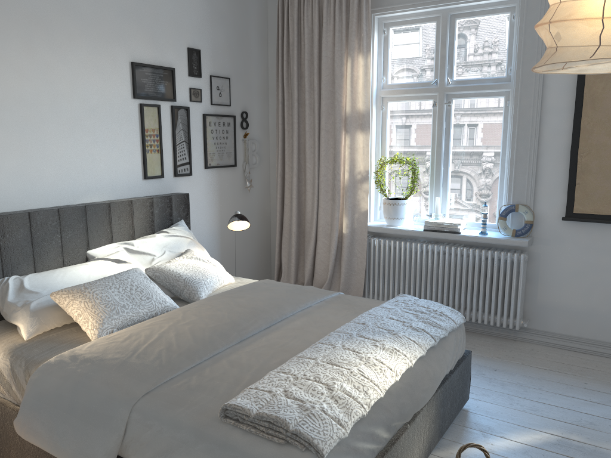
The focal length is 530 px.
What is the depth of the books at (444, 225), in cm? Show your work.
Opposite edges: (424, 224), (464, 227)
True size ≈ 30.2 cm
Size in pixels = √((464 − 424)² + (227 − 224)²) = 40 px
Depth = focal length × true size / size in pixels = 530 × 30.2 / 40 = 400.1 cm
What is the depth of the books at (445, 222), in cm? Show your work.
Opposite edges: (425, 220), (467, 222)
True size ≈ 31.3 cm
Size in pixels = √((467 − 425)² + (222 − 220)²) = 42 px
Depth = focal length × true size / size in pixels = 530 × 31.3 / 42 = 395.0 cm
